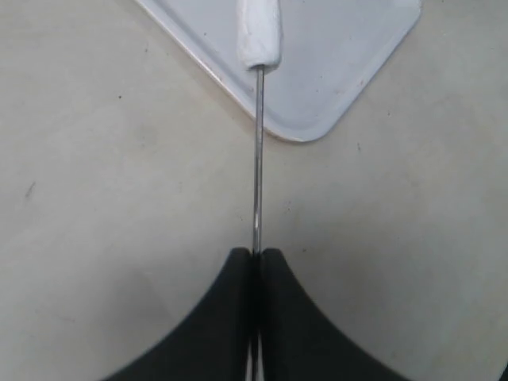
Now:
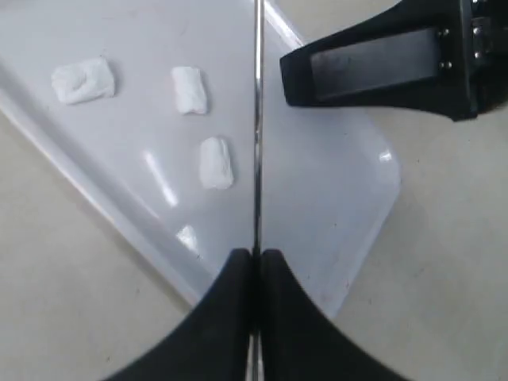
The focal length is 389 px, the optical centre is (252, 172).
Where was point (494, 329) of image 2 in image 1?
out of view
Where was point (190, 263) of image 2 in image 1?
[196, 36]
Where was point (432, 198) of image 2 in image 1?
[459, 37]
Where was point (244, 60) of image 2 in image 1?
out of view
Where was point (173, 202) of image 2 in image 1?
out of view
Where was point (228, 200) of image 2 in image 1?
out of view
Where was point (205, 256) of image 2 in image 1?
[211, 35]
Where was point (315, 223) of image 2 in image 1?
[327, 31]
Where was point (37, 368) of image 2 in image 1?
[49, 89]
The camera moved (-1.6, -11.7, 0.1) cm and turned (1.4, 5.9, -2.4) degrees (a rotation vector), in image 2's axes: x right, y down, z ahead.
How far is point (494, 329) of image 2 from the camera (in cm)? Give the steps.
In image 1: out of view, so can't triangulate
Depth ≈ 33.1 cm
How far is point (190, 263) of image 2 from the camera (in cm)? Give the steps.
In image 1: (196, 36)
Lens distortion: small
Without the rotation = (196, 36) rotated by (-1.4, -5.9, 2.4) degrees = (161, 41)
Parallax in y = 41 - 263 = -222 px
Pixels from centre = 41 - 172 = -131 px
Depth = (focal length · move down - pixels from centre · move ahead) / parallax = (389 · (-11.7) - (-131) · 0.1) / (-222) = (-4551.3 - (-13.1)) / (-222) = -4538.2 / (-222) = 20.4 cm
